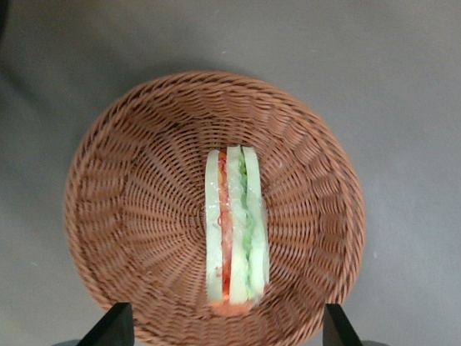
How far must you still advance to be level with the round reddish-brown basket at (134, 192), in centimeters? That'd be 19.6 centimeters.
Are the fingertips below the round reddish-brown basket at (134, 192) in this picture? Yes.
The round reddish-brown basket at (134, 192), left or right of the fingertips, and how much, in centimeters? Something like 11.7 centimeters to the left.
